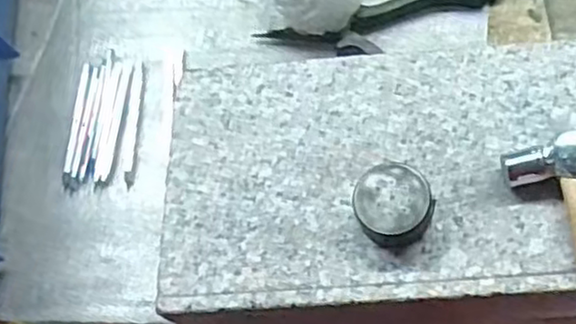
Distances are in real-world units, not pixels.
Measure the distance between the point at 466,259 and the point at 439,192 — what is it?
0.038 meters

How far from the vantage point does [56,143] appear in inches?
19.35

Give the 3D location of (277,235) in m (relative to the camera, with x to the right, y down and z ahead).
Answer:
(-0.004, 0.038, 0.347)

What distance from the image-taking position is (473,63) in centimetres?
36.1

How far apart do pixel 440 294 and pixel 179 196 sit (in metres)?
0.148

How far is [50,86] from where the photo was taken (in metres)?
0.512

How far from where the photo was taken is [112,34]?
51.9 centimetres

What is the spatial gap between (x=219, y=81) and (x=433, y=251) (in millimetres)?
156

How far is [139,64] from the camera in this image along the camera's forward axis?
19.86 inches

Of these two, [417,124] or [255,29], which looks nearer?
[417,124]

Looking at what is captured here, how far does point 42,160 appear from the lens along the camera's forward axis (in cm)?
49.1

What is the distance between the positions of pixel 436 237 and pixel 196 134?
0.144 metres

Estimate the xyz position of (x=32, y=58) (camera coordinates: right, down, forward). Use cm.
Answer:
(-18.1, -7.3, 52.7)

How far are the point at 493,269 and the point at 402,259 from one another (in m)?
0.046

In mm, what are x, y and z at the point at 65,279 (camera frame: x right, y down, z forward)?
(-138, 76, 449)

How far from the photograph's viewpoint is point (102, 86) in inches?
19.68

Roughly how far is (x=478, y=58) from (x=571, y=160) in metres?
0.084

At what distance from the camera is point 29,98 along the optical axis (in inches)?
20.24

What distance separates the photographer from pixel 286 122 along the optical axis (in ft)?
1.220

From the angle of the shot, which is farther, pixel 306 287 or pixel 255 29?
pixel 255 29
